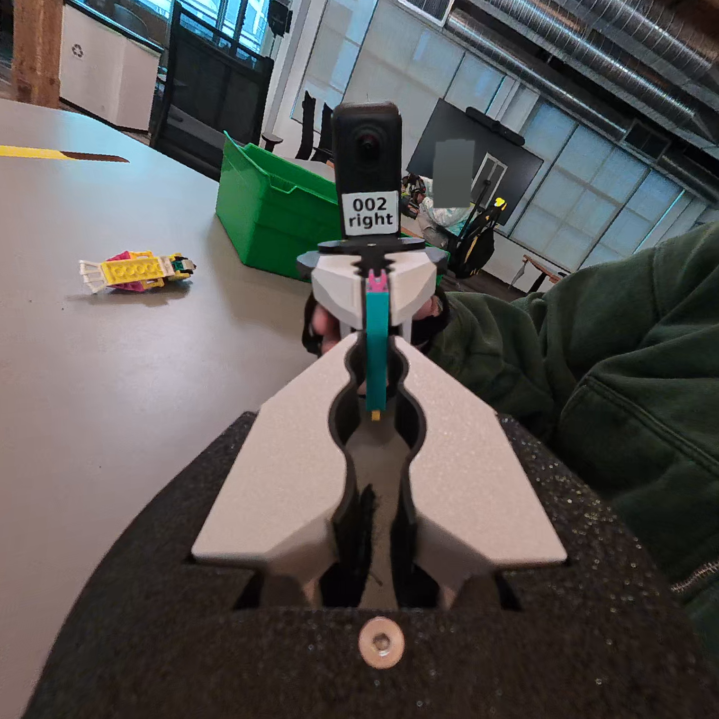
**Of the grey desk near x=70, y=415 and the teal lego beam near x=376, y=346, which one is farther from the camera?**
the grey desk

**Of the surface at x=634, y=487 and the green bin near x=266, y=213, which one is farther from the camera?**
the green bin near x=266, y=213

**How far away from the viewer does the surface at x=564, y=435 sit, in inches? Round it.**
13 inches

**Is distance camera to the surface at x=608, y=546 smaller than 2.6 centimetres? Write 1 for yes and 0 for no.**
0

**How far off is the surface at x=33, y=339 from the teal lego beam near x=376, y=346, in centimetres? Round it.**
20 centimetres

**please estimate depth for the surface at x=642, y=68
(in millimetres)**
4171 millimetres

